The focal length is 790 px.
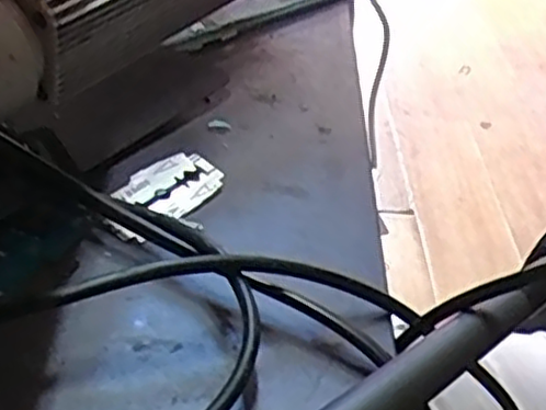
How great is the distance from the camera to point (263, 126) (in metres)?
0.28

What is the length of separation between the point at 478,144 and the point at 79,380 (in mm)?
1762

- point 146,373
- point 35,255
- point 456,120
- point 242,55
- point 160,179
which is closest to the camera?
point 146,373

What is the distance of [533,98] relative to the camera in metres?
2.05

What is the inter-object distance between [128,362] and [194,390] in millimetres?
17

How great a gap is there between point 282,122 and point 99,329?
4.66 inches

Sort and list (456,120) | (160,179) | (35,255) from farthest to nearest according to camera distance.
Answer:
(456,120)
(160,179)
(35,255)

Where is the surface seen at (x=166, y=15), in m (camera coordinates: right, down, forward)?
(-0.032, -0.056, 0.240)

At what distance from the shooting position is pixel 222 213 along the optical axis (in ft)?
0.76

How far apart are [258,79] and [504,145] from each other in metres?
1.67

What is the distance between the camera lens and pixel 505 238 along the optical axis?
156.8 centimetres

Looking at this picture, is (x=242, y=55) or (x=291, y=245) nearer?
(x=291, y=245)

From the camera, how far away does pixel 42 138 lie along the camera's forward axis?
9.36 inches

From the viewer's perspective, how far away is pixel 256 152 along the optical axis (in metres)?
0.26

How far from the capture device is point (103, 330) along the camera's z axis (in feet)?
0.62

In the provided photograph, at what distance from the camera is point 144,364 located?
0.597 feet

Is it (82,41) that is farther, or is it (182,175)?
(182,175)

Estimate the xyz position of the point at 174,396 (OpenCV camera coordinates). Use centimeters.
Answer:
(-2.2, 4.3, 17.5)

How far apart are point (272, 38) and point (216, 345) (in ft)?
0.59

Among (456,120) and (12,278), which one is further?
(456,120)

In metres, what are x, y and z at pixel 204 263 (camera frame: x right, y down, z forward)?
(-0.016, 0.014, 0.184)

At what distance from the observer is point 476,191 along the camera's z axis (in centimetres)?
169.7
